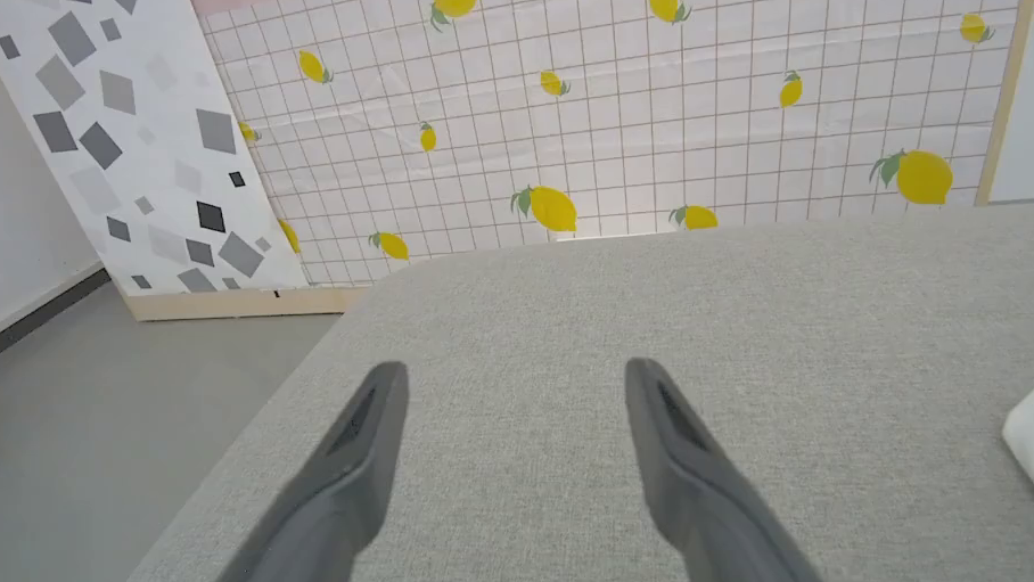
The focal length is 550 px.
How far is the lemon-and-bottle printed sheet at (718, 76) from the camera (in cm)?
87.8
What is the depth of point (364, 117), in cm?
98.6
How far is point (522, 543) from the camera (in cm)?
24.9
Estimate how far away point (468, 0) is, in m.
0.843
